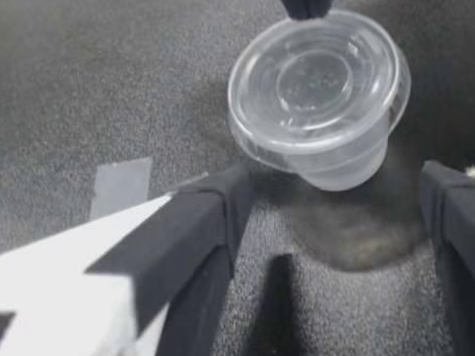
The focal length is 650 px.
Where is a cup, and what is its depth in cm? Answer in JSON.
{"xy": [318, 96], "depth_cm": 14.2}
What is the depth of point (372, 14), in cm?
20.2
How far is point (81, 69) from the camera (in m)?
0.218
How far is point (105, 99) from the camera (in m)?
0.208
